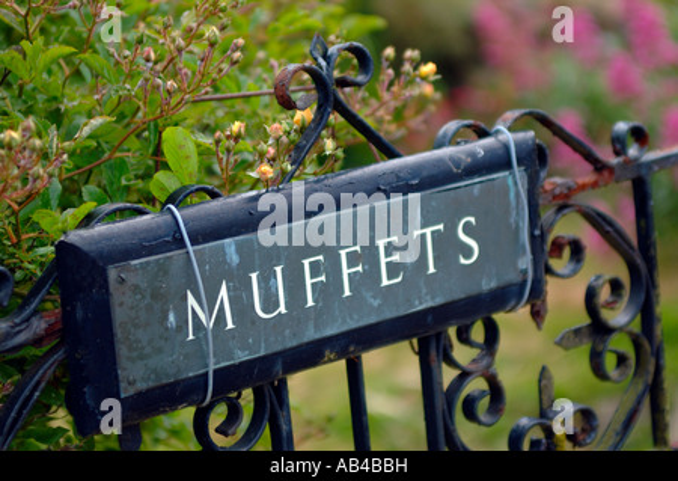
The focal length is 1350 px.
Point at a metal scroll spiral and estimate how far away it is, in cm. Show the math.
Position in the image: (597, 337)
Edges: (585, 445), (606, 216)
Size in the image = sqrt((606 - 585)^2 + (445 - 216)^2) = 230 px
True size ≈ 22.8 cm
Depth = focal length * true size / size in the image = 1350 * 22.8 / 230 = 133.8 cm
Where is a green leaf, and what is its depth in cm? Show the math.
Position in the image: (181, 154)
Edges: (172, 127), (190, 183)
Size in the image = sqrt((190 - 172)^2 + (183 - 127)^2) = 59 px
True size ≈ 4.6 cm
Depth = focal length * true size / size in the image = 1350 * 4.6 / 59 = 105.3 cm
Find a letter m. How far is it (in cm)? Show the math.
Position in the image: (216, 311)
Edges: (189, 320), (228, 302)
Size in the image = sqrt((228 - 189)^2 + (320 - 302)^2) = 43 px
True size ≈ 3.3 cm
Depth = focal length * true size / size in the image = 1350 * 3.3 / 43 = 103.6 cm
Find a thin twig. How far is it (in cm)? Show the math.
Position in the image: (246, 94)
Edges: (192, 100), (314, 88)
Size in the image = sqrt((314 - 192)^2 + (100 - 88)^2) = 123 px
True size ≈ 10.2 cm
Depth = focal length * true size / size in the image = 1350 * 10.2 / 123 = 112.0 cm
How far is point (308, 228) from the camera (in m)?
1.07
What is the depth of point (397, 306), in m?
1.13
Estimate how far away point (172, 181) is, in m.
1.06
